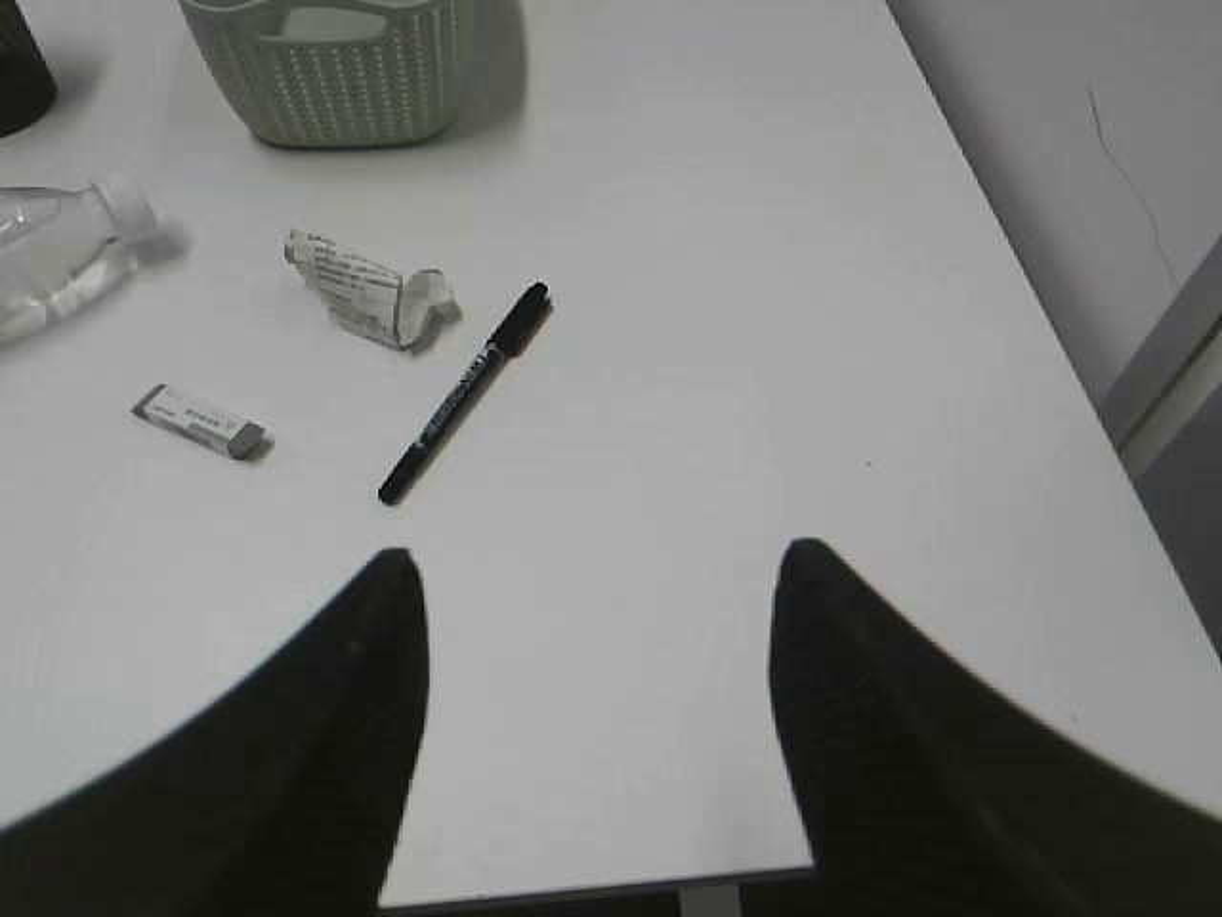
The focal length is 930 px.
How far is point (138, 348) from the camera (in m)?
0.439
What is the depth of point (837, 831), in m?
0.097
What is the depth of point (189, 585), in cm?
36.6
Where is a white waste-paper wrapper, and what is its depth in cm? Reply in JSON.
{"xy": [384, 306], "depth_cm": 42.6}
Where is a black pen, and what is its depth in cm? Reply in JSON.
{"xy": [506, 342], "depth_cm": 43.7}
